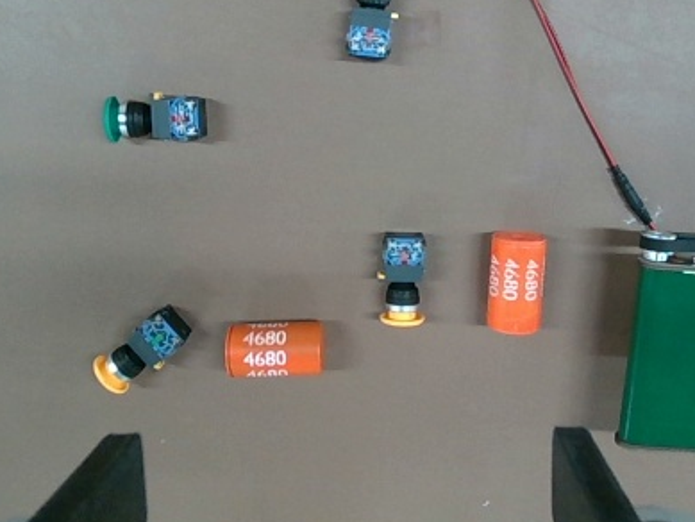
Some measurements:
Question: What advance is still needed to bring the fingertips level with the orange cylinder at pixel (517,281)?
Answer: 40.7 centimetres

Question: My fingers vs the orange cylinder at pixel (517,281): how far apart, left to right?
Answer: 10.9 centimetres right

